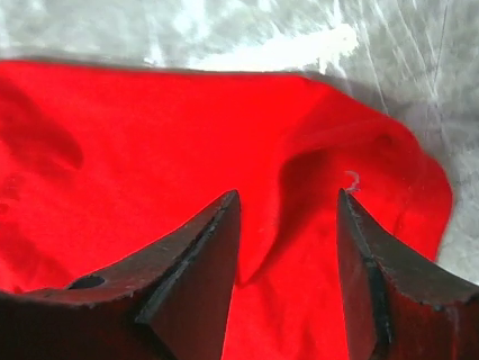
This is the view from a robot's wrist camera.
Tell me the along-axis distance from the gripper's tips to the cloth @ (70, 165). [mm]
roughly 71 millimetres
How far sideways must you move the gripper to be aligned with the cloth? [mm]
129 millimetres left
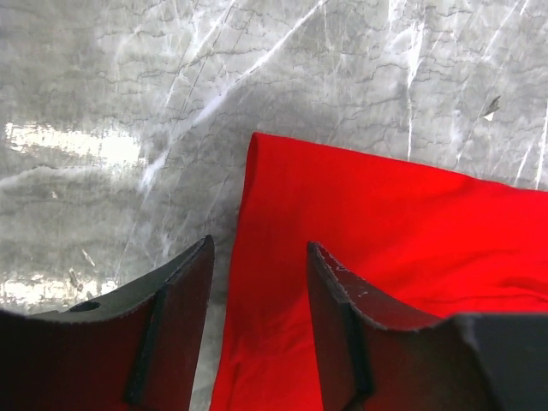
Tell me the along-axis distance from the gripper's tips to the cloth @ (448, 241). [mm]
roughly 26 millimetres
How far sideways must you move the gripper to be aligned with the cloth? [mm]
106 millimetres right
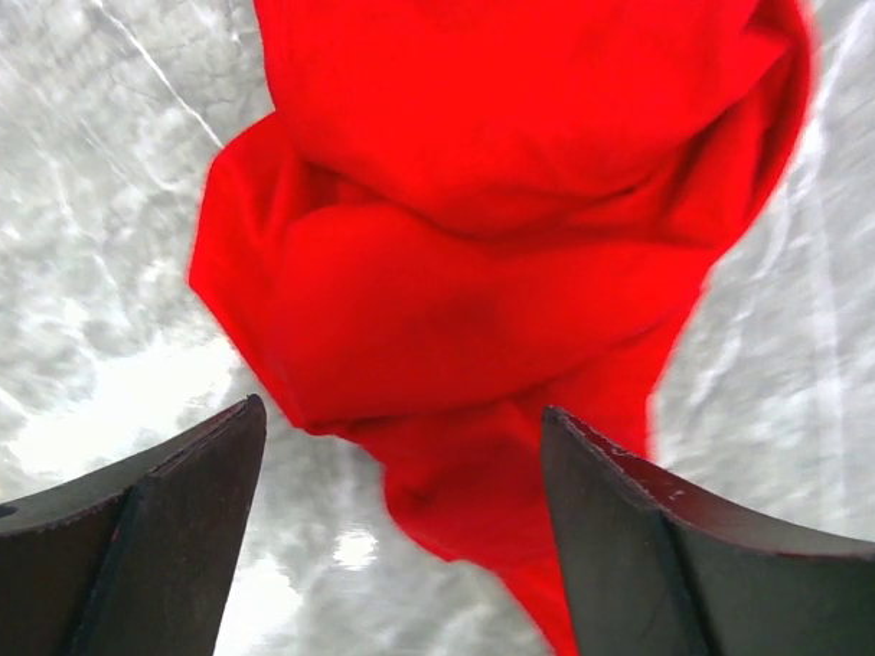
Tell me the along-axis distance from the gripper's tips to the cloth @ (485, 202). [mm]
roughly 82 millimetres
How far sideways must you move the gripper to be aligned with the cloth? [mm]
26 millimetres right
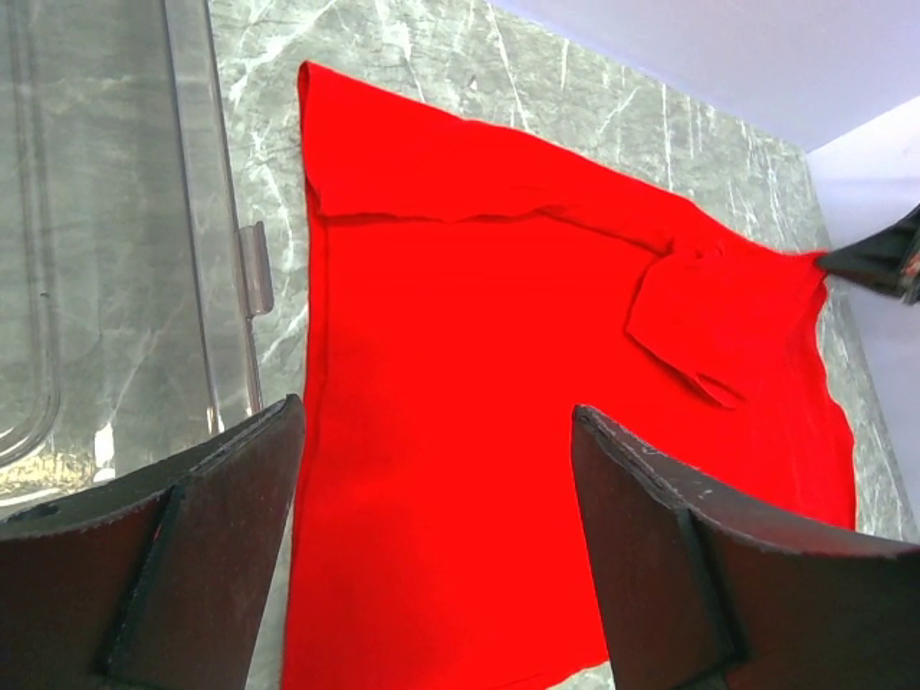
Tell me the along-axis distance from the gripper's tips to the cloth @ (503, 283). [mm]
roughly 207 millimetres
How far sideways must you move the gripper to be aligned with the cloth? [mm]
35 millimetres right
